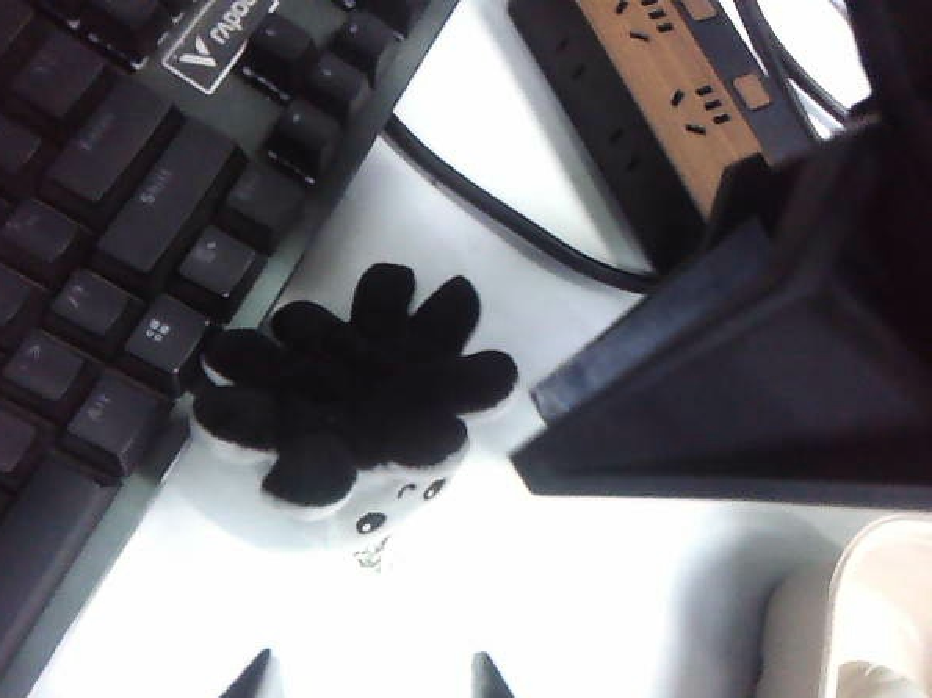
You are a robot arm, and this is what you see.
After a vertical cut through the gripper's center, which piece, left or right, should I keep to get rid of the wood-topped power strip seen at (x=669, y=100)?
Left.
Dragging the wood-topped power strip to the right in the image: away from the centre or toward the centre?
Away from the centre.
Would the left arm have the shorter reach to the keyboard seen at (x=143, y=160), if arms stood at the photo's left and right edges?
Yes.
